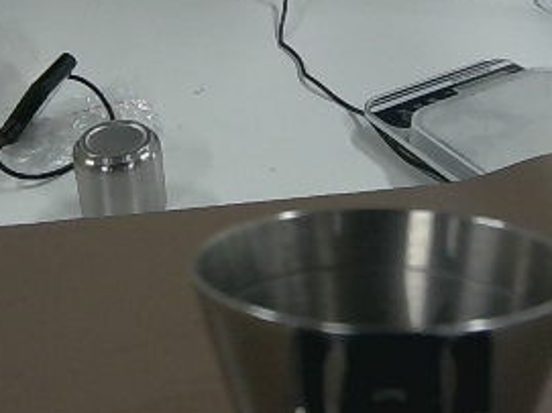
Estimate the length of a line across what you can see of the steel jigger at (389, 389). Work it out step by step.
Actual span ≈ 6.9 cm
Edges: (229, 389), (544, 389)
Apparent span = 544 - 229 = 315 px
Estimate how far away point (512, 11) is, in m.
0.898
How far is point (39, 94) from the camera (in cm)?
67.0
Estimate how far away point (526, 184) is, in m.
0.469
